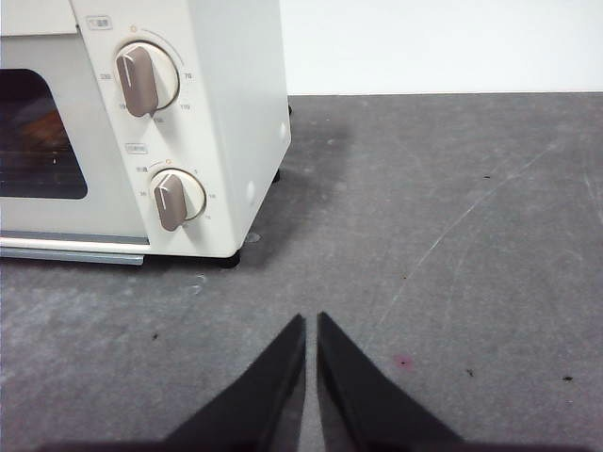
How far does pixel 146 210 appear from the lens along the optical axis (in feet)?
0.934

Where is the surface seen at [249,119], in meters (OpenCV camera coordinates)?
(-0.043, -0.076, 0.304)

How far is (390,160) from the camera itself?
18.87 inches

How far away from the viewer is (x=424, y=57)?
0.646 meters

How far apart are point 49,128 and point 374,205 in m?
0.264

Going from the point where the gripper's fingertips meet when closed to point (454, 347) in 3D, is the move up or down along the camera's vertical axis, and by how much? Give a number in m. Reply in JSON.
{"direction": "down", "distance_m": 0.045}

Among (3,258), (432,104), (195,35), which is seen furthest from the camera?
(432,104)

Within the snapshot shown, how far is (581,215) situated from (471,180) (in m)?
0.102

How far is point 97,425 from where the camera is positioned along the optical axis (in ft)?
0.743

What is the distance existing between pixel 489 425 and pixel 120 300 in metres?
0.249

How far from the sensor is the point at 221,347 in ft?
0.874

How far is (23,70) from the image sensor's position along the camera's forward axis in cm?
24.5

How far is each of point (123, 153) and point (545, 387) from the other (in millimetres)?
278

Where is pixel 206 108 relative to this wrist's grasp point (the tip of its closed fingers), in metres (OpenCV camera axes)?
(-0.058, -0.095, 0.115)

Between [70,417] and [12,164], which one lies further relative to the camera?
[12,164]

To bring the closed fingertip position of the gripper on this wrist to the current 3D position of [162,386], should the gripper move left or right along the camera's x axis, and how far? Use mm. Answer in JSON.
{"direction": "left", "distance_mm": 85}

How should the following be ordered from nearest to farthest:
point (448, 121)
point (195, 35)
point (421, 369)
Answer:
point (195, 35)
point (421, 369)
point (448, 121)

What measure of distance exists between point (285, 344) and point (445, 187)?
14.04 inches

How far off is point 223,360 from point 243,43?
0.670 ft

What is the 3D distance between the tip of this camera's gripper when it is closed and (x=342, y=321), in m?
0.161

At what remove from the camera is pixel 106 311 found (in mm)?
299

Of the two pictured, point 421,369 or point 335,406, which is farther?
point 421,369

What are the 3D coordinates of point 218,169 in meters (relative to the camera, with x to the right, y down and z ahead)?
(-0.055, -0.034, 0.259)

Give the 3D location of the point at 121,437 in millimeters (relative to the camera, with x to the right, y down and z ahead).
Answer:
(-97, 110, 220)

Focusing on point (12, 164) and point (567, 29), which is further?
point (567, 29)

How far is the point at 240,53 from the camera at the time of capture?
280 mm

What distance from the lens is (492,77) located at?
64.9 centimetres
